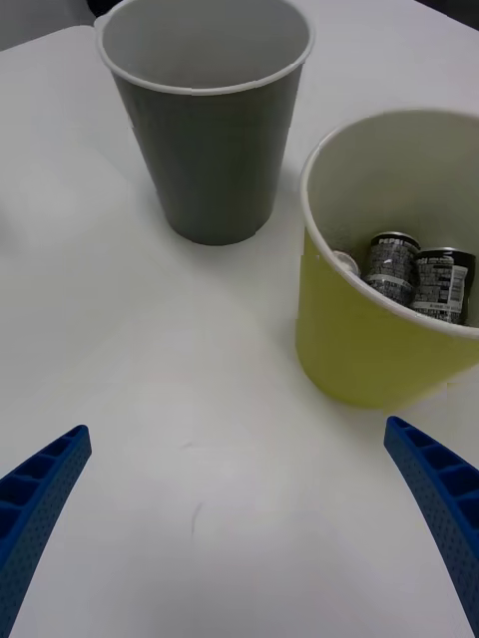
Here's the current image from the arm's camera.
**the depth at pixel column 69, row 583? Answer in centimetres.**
34.1 centimetres.

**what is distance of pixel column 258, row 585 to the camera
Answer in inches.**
13.5 inches.

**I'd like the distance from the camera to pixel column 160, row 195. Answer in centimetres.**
50.0 centimetres.

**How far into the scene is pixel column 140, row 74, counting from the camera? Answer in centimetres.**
43.6 centimetres.

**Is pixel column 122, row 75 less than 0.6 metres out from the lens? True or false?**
True.

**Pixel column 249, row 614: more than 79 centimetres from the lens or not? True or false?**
False.

